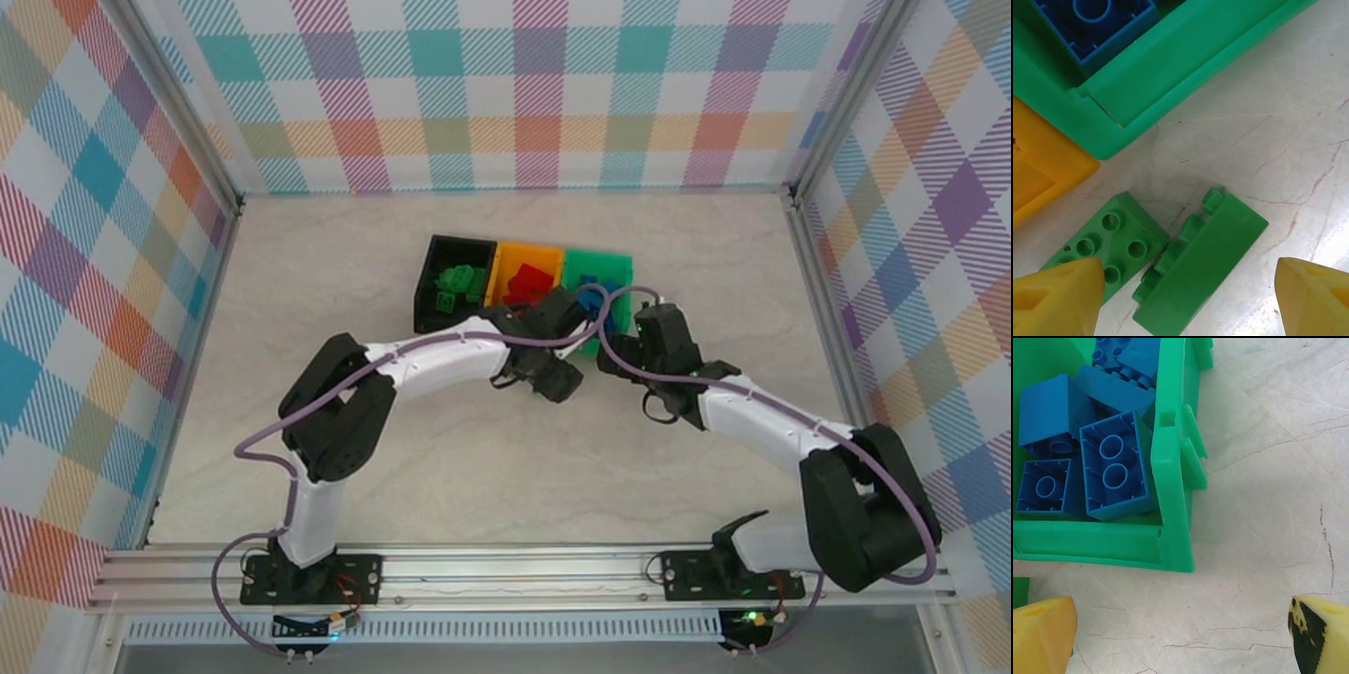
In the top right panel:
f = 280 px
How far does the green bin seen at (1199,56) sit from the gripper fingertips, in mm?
approx. 75 mm
